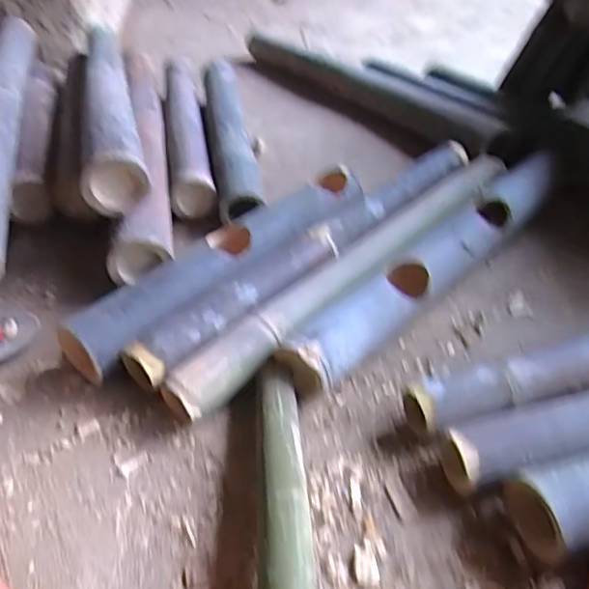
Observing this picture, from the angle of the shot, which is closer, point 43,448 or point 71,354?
point 43,448

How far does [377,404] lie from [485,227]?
11.61 inches

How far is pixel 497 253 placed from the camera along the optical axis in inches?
28.94

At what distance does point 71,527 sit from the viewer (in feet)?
1.618

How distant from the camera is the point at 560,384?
0.543m

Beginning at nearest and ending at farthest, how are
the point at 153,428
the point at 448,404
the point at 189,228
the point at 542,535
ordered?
the point at 542,535 < the point at 448,404 < the point at 153,428 < the point at 189,228

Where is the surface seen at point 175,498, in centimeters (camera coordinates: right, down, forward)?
(-11.2, 19.2, 52.2)

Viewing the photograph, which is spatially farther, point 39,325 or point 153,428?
point 39,325

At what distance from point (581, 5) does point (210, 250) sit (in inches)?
30.49

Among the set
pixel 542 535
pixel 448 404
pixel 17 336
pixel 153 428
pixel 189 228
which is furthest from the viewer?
pixel 189 228

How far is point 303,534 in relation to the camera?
0.430m

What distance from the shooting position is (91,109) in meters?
0.785

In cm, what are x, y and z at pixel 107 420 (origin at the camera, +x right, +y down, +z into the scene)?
(-19.7, 13.3, 58.3)

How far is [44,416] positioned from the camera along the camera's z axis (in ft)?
1.928

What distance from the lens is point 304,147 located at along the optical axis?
43.17 inches

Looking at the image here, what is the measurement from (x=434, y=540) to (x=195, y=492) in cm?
22.2

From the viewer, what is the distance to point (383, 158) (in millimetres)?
1023

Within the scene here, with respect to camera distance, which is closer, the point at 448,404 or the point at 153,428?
the point at 448,404

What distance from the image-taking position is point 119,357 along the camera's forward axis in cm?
59.3

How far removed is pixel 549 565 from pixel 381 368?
254mm

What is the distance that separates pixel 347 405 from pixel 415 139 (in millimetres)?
584

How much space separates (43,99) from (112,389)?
2.333 feet

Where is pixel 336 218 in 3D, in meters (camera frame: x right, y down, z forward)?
(0.057, -0.102, 0.745)
